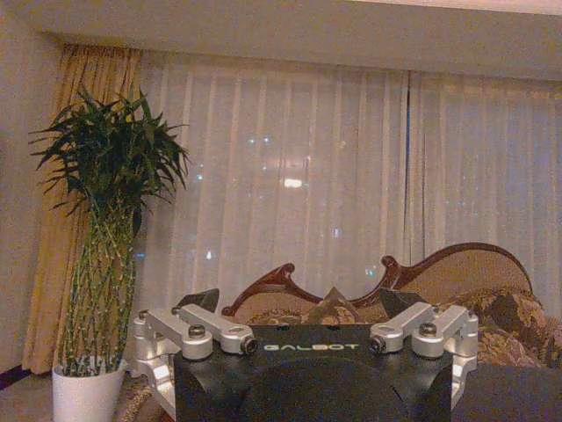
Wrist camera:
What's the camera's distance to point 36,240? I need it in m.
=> 2.41
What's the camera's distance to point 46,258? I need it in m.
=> 2.35
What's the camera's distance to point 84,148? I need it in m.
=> 1.72
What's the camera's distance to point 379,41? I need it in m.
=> 2.17
